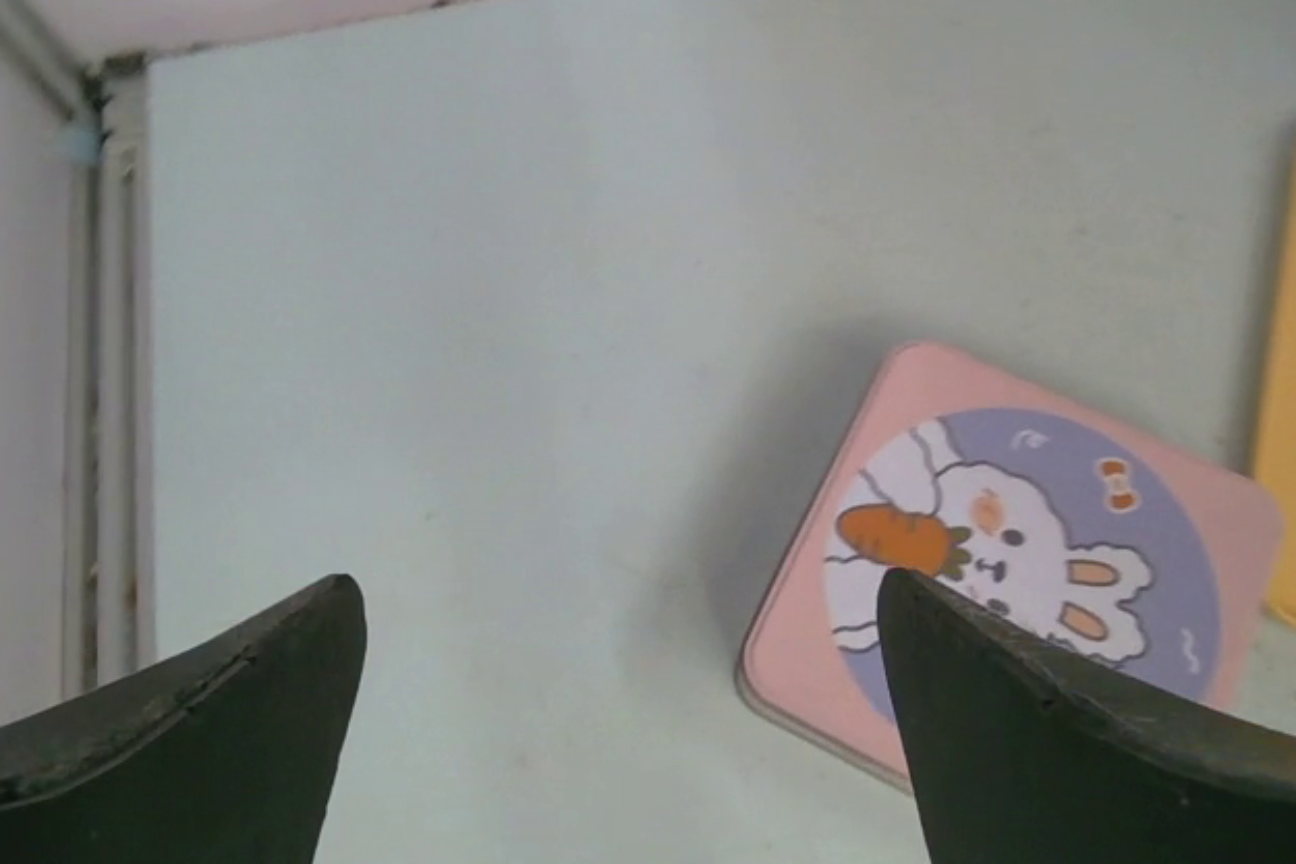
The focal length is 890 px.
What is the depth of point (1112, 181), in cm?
50.3
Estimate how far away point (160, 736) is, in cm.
8.5
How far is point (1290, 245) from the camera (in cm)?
48.1
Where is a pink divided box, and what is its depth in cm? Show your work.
Position in the image: (998, 490)
Edge pixels: (807, 515), (1227, 699)
Span in the image = sqrt((1227 - 807)^2 + (699 - 515)^2) = 459 px
Physical span ≈ 18.1 cm
Distance from the camera = focal length * physical span / span in the image = 890 * 18.1 / 459 = 35.1 cm
